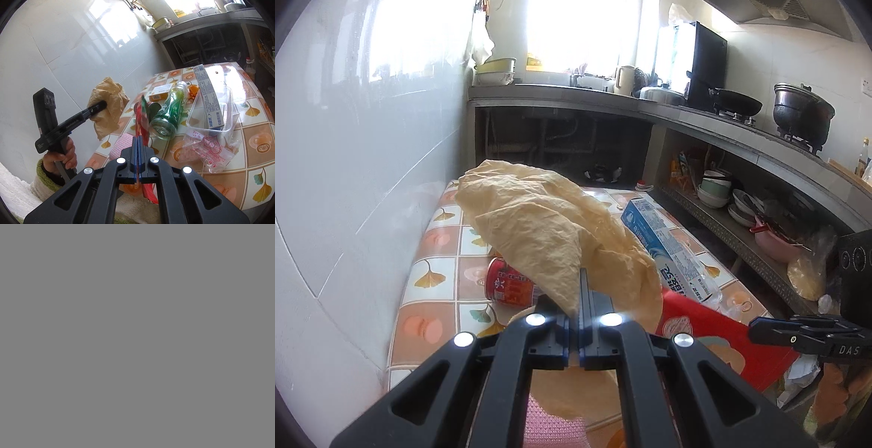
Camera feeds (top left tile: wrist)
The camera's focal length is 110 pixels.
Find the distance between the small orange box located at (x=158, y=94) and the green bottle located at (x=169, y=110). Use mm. About 182mm.
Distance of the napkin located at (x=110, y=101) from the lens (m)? 0.192m, roughly.
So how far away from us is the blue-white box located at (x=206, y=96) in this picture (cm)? Approximately 20.8cm.
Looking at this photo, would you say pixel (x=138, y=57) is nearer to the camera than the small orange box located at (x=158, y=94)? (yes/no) no
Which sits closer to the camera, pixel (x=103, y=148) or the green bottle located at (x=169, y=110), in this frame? The green bottle located at (x=169, y=110) is the nearer one.
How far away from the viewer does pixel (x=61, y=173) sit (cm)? I'd estimate 14.7cm.
